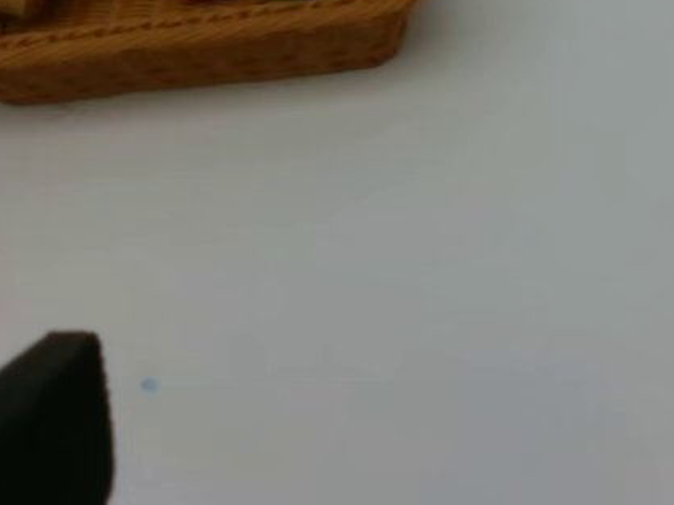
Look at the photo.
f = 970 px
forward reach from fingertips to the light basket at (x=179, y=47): 39.5 cm
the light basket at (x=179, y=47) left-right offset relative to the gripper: 13.0 cm left
